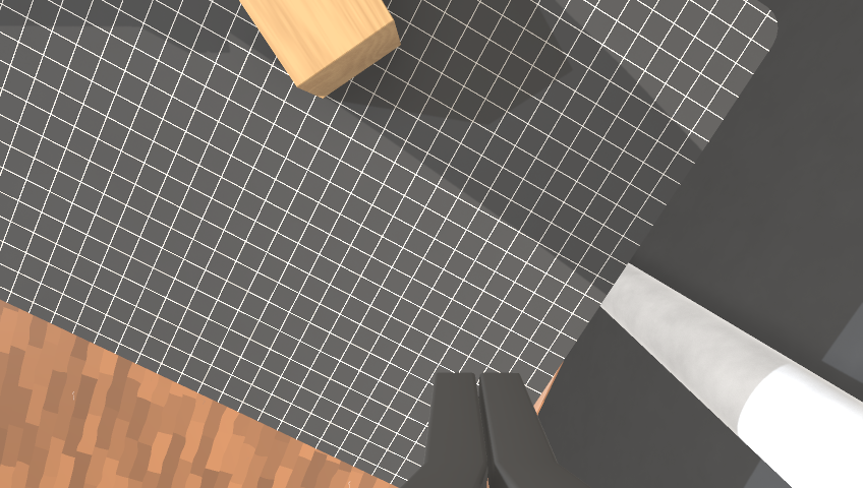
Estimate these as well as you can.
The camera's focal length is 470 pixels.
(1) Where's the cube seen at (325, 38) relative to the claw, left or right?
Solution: Left
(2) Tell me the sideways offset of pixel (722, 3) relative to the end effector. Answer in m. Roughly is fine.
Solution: 0.14 meters right
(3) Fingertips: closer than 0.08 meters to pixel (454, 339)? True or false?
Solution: False
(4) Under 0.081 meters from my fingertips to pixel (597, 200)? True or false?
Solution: False
